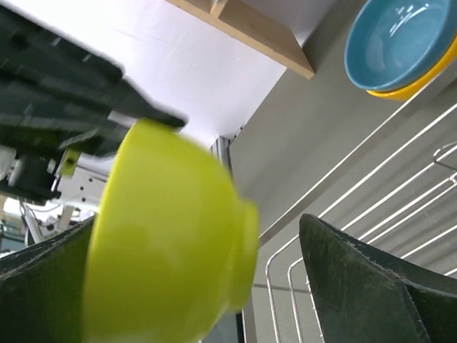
**In this gripper-camera view, which is closer to the fingertips: the yellow-green bowl located at [174, 246] or the dish rack located at [439, 178]?**
yellow-green bowl

**which direction in depth does the yellow-green bowl located at [174, 246] travel to get to the blue bowl located at [404, 28]: farther from the camera or closer to it?**
farther

**Looking at this image, is the yellow-green bowl located at [174, 246] placed to the right or the left of the blue bowl located at [404, 28]?**
left

**For the dish rack located at [439, 178] to reach the blue bowl located at [404, 28], which vertical direction in the image does it need to move?**
up

